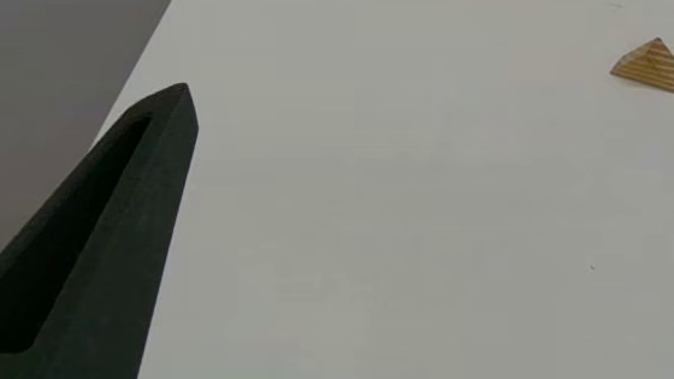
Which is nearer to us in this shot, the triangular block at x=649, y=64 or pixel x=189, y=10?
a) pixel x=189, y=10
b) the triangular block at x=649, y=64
b) the triangular block at x=649, y=64
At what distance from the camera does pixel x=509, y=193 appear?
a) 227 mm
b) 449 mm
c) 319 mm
b) 449 mm
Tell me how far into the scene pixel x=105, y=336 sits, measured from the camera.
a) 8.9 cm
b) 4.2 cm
a) 8.9 cm
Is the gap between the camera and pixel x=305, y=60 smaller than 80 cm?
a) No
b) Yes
b) Yes
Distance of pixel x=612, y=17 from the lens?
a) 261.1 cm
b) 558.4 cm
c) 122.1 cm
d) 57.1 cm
d) 57.1 cm
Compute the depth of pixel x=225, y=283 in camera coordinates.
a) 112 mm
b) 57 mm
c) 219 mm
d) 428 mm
d) 428 mm
